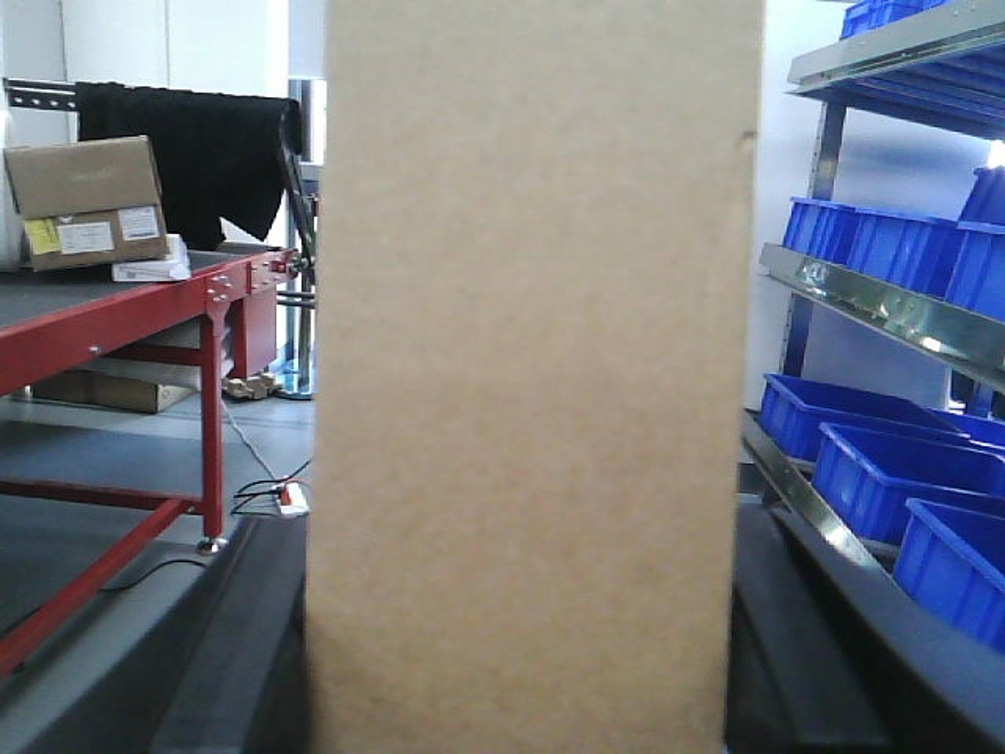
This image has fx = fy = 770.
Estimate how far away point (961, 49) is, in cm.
125.6
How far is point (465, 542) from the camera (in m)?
0.08
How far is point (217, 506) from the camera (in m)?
2.13
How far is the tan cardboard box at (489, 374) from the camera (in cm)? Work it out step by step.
Real size ≈ 4.4 cm
Opposite edges: (319, 368), (741, 384)
Size in the image = √((741 - 319)² + (384 - 368)²) = 422 px
Distance = focal length · real size / size in the image = 770 · 4.4 / 422 = 8.0 cm
